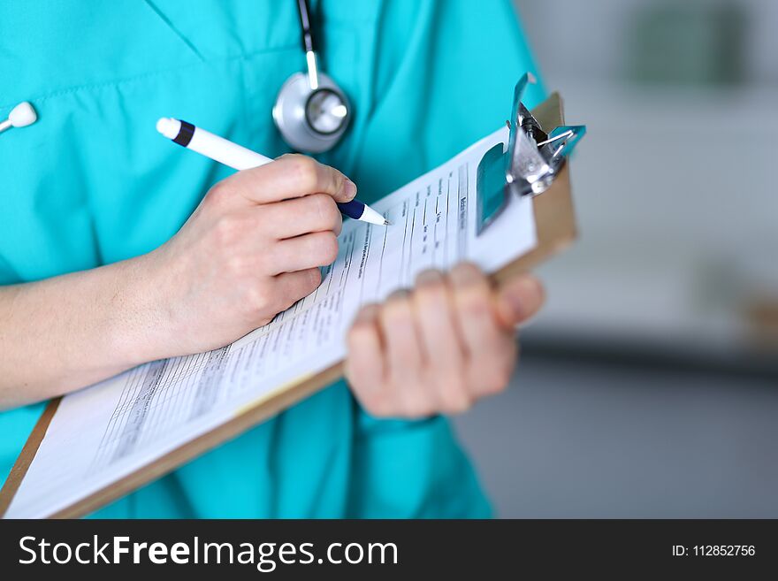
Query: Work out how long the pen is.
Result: 5.1 in
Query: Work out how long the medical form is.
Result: 12.0 in
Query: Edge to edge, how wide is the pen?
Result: 0.5 in
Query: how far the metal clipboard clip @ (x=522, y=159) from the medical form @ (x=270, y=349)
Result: 6.1 in
